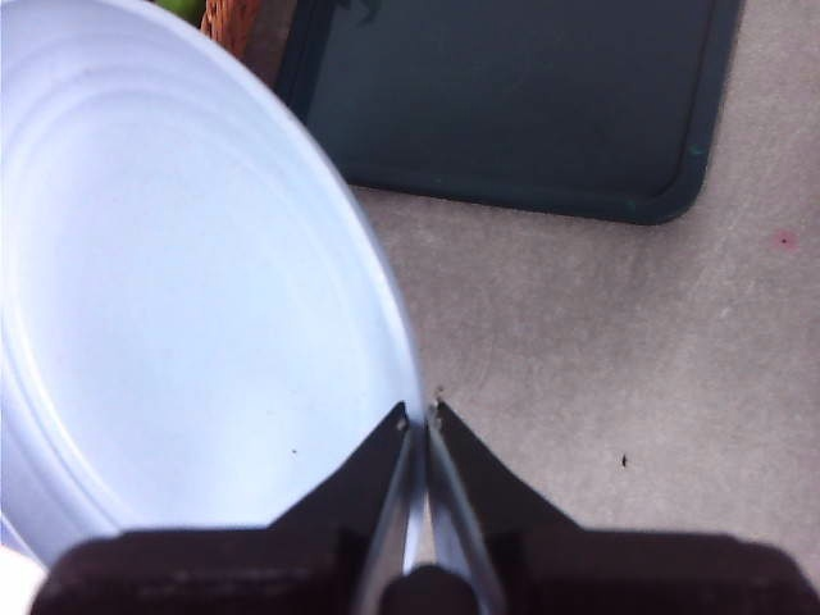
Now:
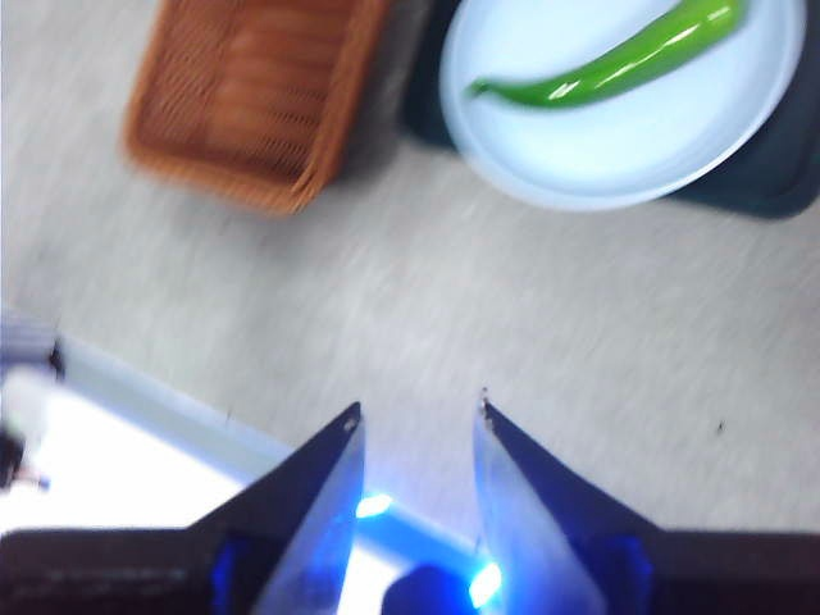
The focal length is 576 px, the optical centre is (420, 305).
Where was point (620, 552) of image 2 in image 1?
on the gripper
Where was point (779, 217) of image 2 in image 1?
[661, 220]
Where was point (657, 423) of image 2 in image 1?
[556, 462]
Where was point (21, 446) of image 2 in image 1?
out of view
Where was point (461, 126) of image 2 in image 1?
hidden
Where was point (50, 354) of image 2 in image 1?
out of view
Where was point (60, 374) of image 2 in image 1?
out of view
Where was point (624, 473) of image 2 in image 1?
hidden
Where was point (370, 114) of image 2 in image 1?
hidden
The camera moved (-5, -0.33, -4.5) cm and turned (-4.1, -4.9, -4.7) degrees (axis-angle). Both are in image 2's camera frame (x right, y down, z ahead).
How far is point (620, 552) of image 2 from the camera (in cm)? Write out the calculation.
Match in image 1: it moves with the camera, so can't triangulate
Depth ~ 6.2 cm
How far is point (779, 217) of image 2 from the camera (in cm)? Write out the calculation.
Match in image 1: (661, 220)
Lens distortion: small
Without the rotation = (661, 220) rotated by (4.1, 4.9, 4.7) degrees = (733, 196)
Shift in x = 733 - 779 = -46 px
Pixels from centre = 733 - 420 = 313 px
Depth = (focal length * move right - pixels from centre * move ahead) / shift = (576 * (-5) - 313 * (-4.5)) / (-46) = (-2880 - (-1408.5)) / (-46) = -1471.5 / (-46) = 32.0 cm
